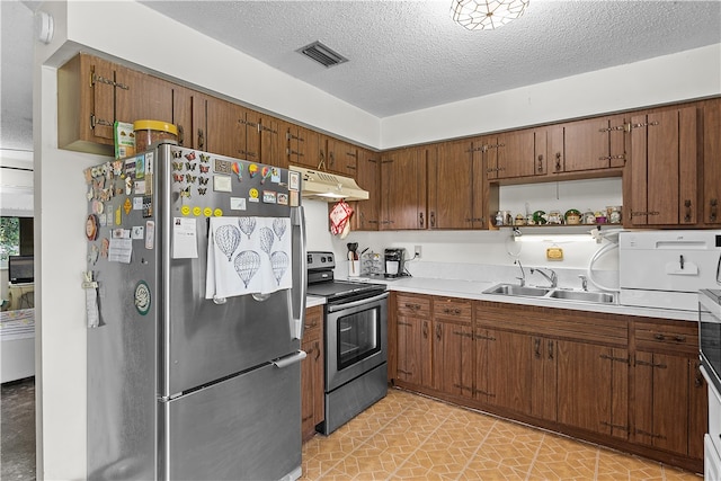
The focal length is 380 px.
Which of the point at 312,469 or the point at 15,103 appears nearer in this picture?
the point at 312,469

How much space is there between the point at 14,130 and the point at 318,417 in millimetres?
4560

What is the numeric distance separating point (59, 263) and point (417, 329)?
2.52 m

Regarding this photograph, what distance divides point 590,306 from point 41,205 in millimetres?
3246

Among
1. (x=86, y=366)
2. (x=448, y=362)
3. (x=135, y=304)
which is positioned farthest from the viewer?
(x=448, y=362)

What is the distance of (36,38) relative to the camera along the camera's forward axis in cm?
194

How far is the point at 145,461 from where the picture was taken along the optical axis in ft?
5.50

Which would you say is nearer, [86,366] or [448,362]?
[86,366]

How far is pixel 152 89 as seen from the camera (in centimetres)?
208

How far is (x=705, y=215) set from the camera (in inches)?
96.1

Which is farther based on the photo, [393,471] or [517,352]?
[517,352]

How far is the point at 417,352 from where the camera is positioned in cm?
330

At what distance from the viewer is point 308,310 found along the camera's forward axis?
254 centimetres

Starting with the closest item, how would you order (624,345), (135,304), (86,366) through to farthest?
(135,304)
(86,366)
(624,345)

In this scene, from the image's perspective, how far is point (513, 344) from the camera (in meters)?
2.82

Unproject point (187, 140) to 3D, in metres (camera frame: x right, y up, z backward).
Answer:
(-1.02, 0.59, -2.24)

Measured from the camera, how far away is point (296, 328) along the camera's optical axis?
2.19 m

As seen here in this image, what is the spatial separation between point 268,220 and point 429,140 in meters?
2.13

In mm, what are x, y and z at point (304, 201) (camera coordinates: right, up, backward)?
(-513, 363, -3508)

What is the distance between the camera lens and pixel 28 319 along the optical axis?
3.94 m

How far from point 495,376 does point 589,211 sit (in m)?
1.52

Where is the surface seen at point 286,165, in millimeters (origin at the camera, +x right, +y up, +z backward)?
(-560, 573, -2896)

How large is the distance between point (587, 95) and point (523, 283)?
5.11 feet
